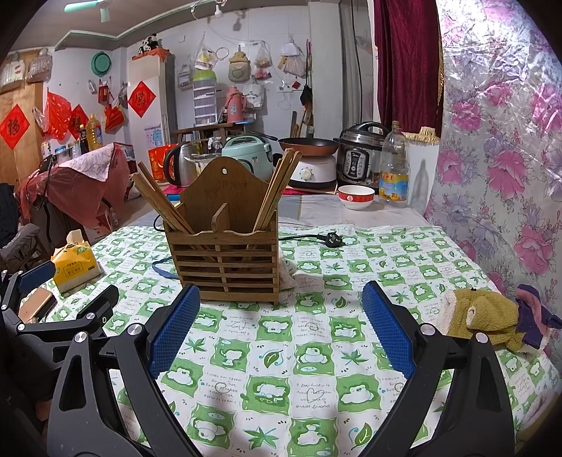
Which object, the tablecloth at (316, 352) or the slatted brown wooden utensil holder at (224, 246), has more distance to the camera?

the slatted brown wooden utensil holder

Which object, the point at (299, 179) or the point at (272, 310), has more distance to the camera?

the point at (299, 179)

Which object, the black plug at (332, 238) or the point at (123, 148), has more distance to the camera?

the point at (123, 148)

